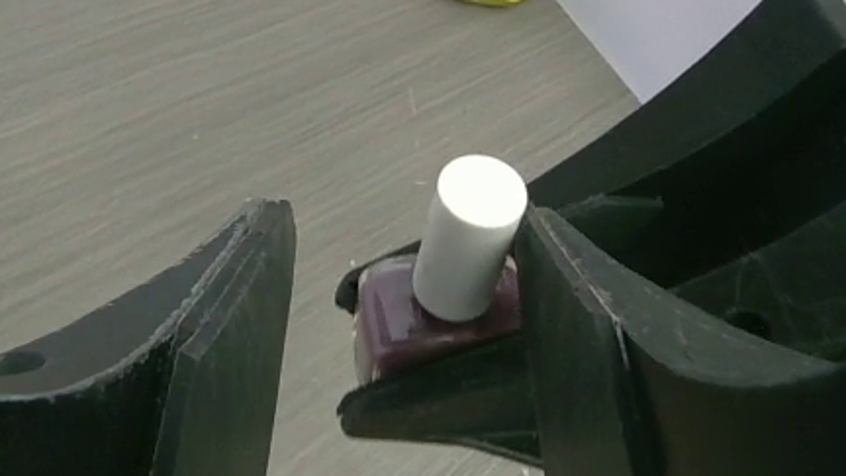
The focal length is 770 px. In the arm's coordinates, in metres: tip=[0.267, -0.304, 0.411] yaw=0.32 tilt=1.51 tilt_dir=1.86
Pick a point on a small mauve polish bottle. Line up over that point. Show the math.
Small mauve polish bottle: pixel (429, 302)
Going straight down, the gripper lands at: (382, 251)
Error right in the picture: about 0.007 m
Error up in the picture: about -0.014 m
Picture right, in the arm's axes = (cos(yaw), sin(yaw)) = (cos(0.32), sin(0.32)) = (0.949, 0.315)
Picture up, in the arm's axes = (-sin(yaw), cos(yaw)) = (-0.315, 0.949)
Move = error right * picture right + error up * picture up = 0.007 * (0.949, 0.315) + (-0.014) * (-0.315, 0.949) = (0.011, -0.011) m
Goal = tip + move = (0.267, -0.304) + (0.011, -0.011) = (0.278, -0.315) m
Length of the move = sqrt(0.011^2 + (-0.011)^2) = 0.016 m
Lined up already (within 0.02 m)? 0.016 < 0.02, so yes
